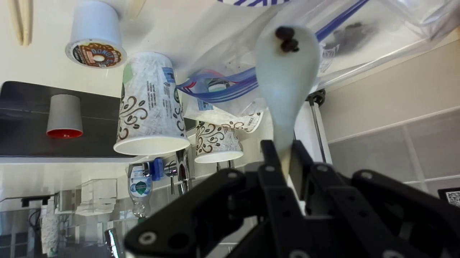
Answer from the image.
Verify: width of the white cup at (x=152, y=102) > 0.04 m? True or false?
true

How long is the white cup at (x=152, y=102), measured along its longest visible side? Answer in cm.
approximately 12.6 cm

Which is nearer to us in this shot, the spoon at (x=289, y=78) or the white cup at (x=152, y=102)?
the spoon

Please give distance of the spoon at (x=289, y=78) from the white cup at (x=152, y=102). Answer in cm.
approximately 19.4 cm

